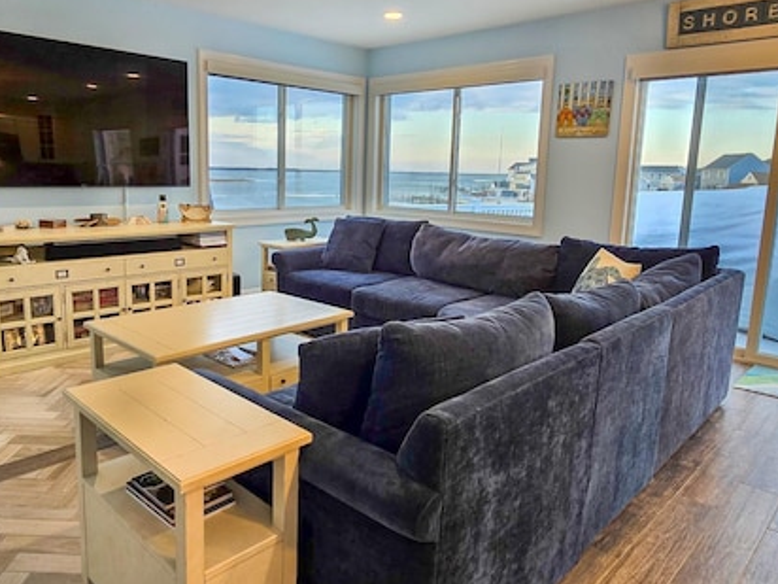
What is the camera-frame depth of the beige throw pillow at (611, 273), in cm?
305.8
